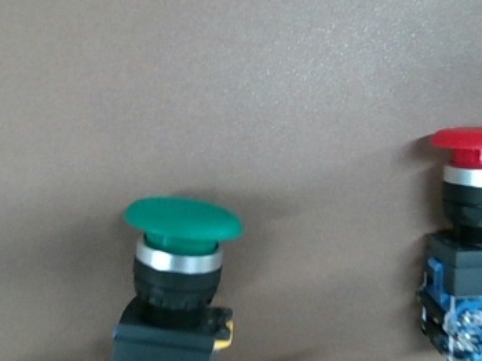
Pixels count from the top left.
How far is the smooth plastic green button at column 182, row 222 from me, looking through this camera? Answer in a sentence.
The smooth plastic green button at column 182, row 222 lies at roughly 16.8 cm from the camera.

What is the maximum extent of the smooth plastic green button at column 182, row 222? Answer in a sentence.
The object referred to as the smooth plastic green button at column 182, row 222 is roughly 3.4 cm long.

